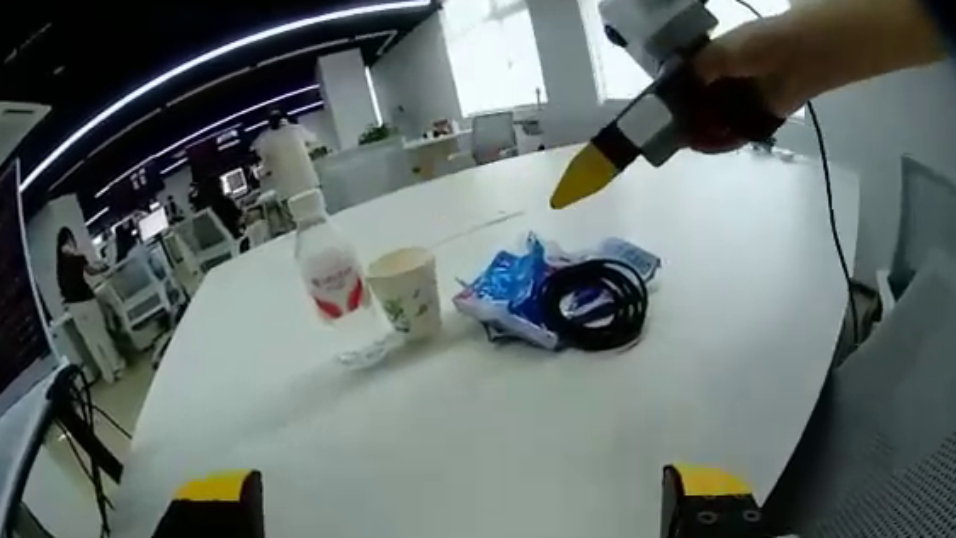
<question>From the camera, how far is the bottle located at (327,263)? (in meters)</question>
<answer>about 0.291 m</answer>
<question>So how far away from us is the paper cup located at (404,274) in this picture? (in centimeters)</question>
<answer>about 32.4 cm</answer>
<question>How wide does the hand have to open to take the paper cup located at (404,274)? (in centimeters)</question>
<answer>about 5.8 cm</answer>
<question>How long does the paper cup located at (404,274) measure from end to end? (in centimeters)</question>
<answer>about 9.7 cm</answer>
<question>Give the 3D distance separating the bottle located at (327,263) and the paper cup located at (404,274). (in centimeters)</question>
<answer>about 7.1 cm</answer>
